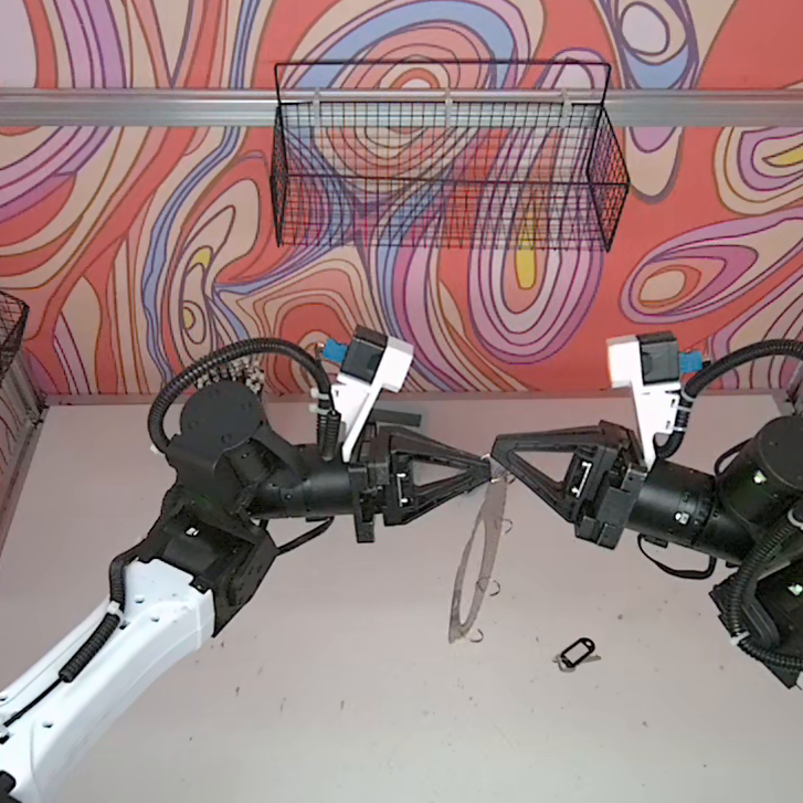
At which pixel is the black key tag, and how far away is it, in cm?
(573, 655), 96.3 cm
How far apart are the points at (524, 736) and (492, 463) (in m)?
0.430
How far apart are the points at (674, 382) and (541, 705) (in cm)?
49.4
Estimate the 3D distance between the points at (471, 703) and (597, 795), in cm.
16.5
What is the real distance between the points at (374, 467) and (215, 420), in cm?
11.4
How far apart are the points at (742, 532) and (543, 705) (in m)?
0.427
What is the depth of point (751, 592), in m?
0.542
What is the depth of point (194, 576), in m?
0.555
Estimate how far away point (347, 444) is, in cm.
58.9
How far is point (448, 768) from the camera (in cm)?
88.4
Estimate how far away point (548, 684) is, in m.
0.950
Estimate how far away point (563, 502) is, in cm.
59.3
